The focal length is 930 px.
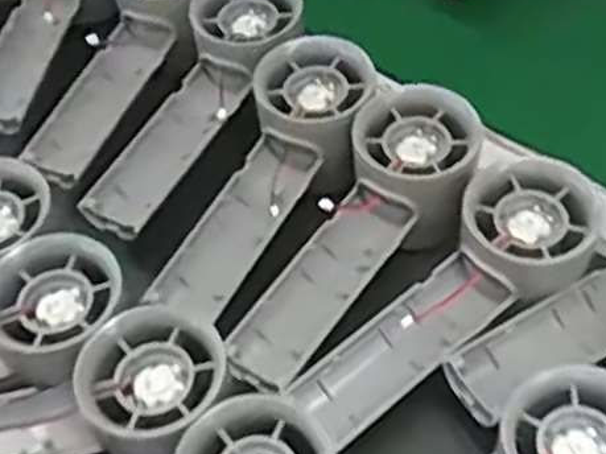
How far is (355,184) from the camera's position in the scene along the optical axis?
426 millimetres

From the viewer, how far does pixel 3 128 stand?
0.474 meters

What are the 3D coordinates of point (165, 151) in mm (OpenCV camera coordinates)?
(-66, -36, 453)

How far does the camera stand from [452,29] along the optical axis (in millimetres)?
643

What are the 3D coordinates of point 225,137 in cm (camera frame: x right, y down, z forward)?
(-3.7, -4.3, 45.2)

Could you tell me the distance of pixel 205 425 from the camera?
337 mm

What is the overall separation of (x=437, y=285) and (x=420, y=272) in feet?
0.034

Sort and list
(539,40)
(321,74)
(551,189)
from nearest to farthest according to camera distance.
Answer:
(551,189) → (321,74) → (539,40)

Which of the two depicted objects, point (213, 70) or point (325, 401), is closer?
point (325, 401)

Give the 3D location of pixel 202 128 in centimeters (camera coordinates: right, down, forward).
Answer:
(-4.9, -4.8, 45.8)

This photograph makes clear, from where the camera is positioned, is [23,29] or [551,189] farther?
[23,29]

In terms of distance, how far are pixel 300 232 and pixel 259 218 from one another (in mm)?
22

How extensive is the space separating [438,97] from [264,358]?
0.146 meters

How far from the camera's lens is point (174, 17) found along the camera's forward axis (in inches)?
19.21

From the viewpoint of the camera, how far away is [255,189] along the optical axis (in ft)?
1.428

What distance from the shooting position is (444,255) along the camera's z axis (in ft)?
1.334

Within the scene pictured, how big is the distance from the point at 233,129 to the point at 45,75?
0.344 ft

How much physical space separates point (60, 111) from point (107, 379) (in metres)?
0.170

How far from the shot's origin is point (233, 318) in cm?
39.1

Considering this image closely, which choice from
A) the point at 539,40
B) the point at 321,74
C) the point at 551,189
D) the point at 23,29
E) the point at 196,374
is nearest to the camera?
the point at 196,374

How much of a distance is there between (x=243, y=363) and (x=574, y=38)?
446 mm

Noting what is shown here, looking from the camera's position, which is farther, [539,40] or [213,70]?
[539,40]

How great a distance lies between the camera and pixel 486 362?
0.371 meters
